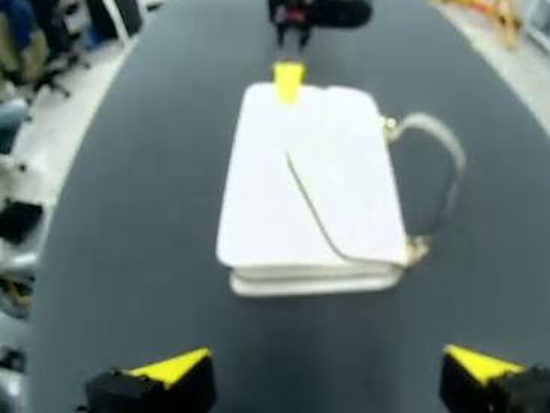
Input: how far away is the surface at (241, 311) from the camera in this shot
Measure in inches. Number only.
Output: 9.6
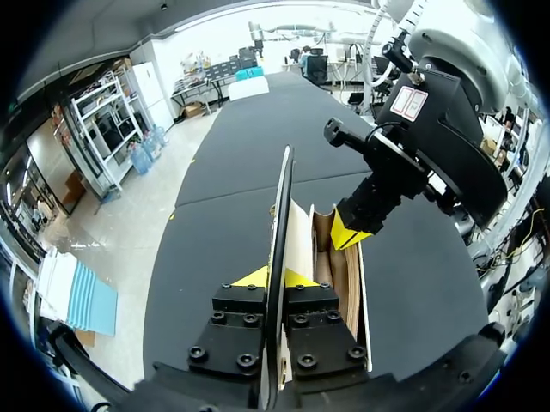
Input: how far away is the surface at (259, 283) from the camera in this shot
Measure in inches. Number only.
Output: 3.7
